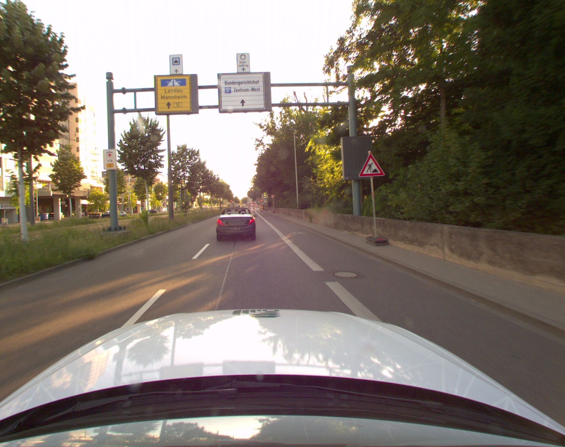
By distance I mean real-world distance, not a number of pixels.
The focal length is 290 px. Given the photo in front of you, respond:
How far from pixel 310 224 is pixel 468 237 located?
12230 millimetres

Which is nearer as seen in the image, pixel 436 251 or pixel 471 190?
pixel 436 251

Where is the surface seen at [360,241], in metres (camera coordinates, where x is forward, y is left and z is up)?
(10.51, -2.65, -0.59)

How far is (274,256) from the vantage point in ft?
27.3

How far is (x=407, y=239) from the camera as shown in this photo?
8407mm

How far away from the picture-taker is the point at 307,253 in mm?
8718

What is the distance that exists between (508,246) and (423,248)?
2425 mm

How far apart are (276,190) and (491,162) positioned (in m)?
42.2

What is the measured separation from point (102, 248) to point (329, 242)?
25.9ft

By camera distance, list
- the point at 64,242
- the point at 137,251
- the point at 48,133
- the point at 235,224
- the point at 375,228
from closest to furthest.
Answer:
1. the point at 48,133
2. the point at 64,242
3. the point at 137,251
4. the point at 375,228
5. the point at 235,224

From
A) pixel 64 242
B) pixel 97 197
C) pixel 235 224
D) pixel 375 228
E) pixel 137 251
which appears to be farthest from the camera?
pixel 97 197

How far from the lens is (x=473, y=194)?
300 inches

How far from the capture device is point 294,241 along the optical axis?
11.5 m

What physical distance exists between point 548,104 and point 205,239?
37.0 ft

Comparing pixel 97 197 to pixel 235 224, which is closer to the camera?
pixel 235 224

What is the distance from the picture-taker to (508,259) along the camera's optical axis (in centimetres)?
538

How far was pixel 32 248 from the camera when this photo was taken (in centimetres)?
662

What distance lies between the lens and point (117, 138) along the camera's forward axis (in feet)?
52.6

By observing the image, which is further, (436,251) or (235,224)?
(235,224)

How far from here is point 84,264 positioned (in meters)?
7.32

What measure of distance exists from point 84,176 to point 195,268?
26.2 m

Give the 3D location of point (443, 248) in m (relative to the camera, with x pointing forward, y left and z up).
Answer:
(7.00, -3.58, -0.54)

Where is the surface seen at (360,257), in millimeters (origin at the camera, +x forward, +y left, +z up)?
(8254, -2072, -882)
